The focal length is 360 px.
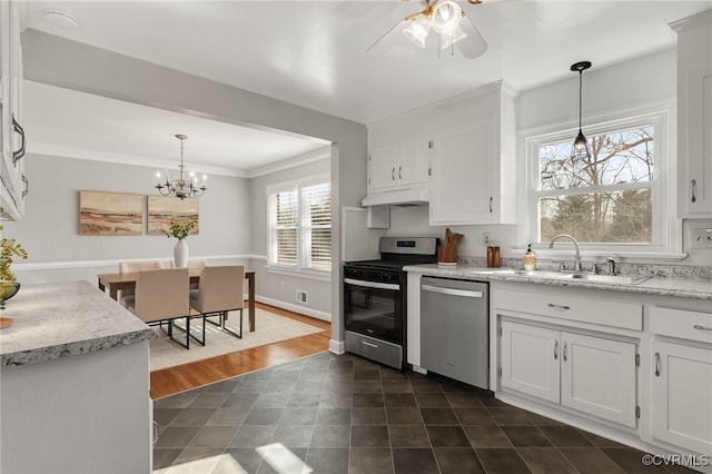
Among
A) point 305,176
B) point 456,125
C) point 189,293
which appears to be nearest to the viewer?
point 456,125

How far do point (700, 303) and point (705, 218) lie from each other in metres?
0.60

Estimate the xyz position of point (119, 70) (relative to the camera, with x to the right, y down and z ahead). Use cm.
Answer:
(-157, -111, 238)

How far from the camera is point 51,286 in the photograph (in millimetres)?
2102

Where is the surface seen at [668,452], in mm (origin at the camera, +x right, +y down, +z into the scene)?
(1657, 1143, 1900)

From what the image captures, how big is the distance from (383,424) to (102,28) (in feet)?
9.67

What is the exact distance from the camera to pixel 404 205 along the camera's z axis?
3.72 meters

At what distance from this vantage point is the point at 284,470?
6.07 feet

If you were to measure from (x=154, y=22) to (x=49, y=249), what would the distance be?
14.2 feet

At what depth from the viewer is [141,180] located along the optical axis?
18.4ft

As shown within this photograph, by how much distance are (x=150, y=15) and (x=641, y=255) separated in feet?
11.1

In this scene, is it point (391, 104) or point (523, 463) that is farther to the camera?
point (391, 104)

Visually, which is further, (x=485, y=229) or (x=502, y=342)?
(x=485, y=229)

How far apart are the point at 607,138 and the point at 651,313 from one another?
142cm

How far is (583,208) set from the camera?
9.20 ft

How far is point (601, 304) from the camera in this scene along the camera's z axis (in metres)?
2.09

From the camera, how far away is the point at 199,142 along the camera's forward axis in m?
4.76

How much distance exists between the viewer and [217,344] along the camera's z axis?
4.00 m

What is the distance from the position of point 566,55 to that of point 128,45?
2.89m

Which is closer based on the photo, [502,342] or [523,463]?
[523,463]

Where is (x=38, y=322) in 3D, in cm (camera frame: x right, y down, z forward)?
(-108, 29, 121)

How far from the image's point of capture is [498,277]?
2.50 meters

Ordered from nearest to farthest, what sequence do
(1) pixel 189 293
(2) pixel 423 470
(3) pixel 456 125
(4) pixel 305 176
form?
(2) pixel 423 470
(3) pixel 456 125
(1) pixel 189 293
(4) pixel 305 176
